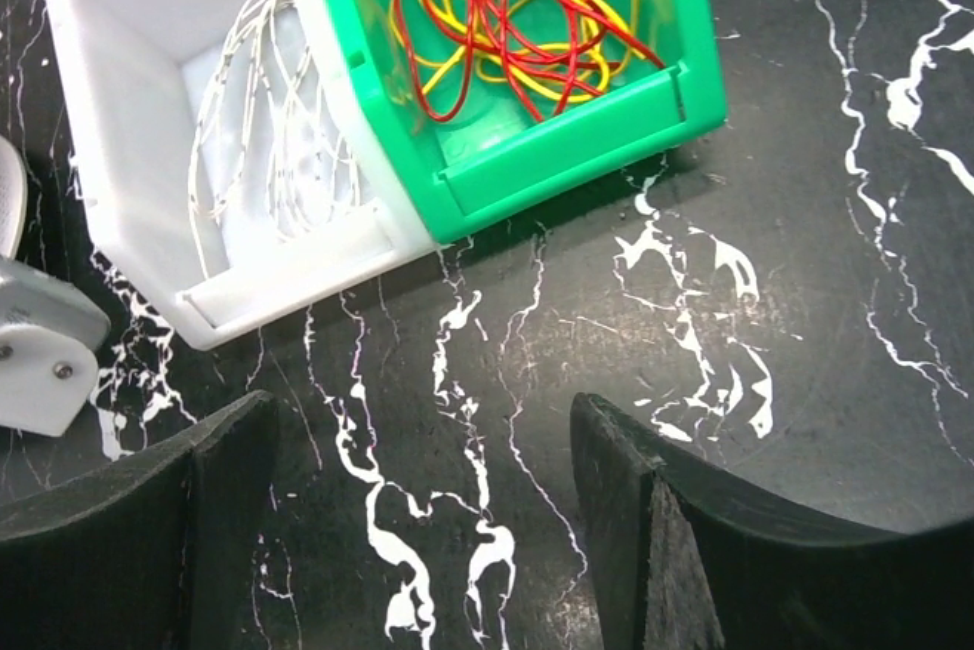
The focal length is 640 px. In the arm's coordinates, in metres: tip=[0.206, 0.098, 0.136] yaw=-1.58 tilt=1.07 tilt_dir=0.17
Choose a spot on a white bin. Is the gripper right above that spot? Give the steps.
White bin: pixel (141, 21)
Going straight down, the gripper lands at: (527, 423)
Gap right in the picture ≈ -0.179 m
Gap up in the picture ≈ 0.197 m
Picture right, in the arm's axes = (cos(yaw), sin(yaw)) = (cos(-1.58), sin(-1.58)) = (-0.009, -1.000)
Picture up, in the arm's axes = (-sin(yaw), cos(yaw)) = (1.000, -0.009)
Move = gap right × picture right + gap up × picture up = -0.179 × (-0.009, -1.000) + 0.197 × (1.000, -0.009) = (0.199, 0.177) m
Goal = tip + move = (0.206, 0.098) + (0.199, 0.177) = (0.405, 0.275) m
Distance to move = √(0.199² + 0.177²) = 0.266 m
Lined up (within 0.02 m)? 0.266 ≥ 0.02, so no
